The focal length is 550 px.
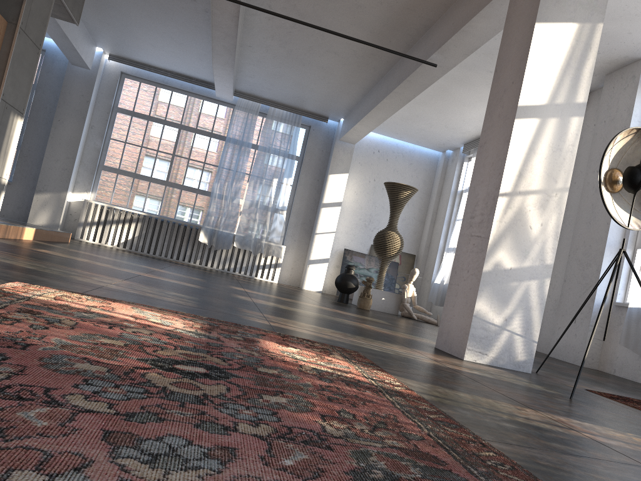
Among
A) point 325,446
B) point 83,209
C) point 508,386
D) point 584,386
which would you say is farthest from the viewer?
point 83,209

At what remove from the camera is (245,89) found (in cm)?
1208

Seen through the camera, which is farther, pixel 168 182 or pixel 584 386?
pixel 168 182

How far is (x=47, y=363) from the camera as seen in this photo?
1.43 metres

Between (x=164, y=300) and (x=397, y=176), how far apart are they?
10344mm

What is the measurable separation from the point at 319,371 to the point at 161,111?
11298mm

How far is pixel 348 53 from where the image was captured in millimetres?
8934

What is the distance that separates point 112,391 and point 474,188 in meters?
3.91

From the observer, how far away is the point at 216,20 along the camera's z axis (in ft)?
25.0

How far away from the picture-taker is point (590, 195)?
742cm

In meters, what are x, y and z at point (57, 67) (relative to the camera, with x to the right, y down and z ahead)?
(-6.08, -3.91, 11.74)

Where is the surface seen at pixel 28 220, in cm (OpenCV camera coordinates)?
(-644, -66, 1130)

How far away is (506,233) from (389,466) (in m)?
3.34

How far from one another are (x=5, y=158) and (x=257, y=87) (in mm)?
6813

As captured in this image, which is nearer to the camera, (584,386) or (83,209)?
(584,386)

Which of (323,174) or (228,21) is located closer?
(228,21)

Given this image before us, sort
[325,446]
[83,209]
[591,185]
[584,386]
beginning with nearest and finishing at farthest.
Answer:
[325,446] < [584,386] < [591,185] < [83,209]

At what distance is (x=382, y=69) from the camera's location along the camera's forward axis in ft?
30.5

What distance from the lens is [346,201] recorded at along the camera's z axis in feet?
43.2

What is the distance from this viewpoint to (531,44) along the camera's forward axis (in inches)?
171

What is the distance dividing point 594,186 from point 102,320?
682 centimetres

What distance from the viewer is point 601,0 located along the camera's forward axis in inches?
177

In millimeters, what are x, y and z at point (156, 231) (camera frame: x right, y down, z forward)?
(-4012, -454, 11871)
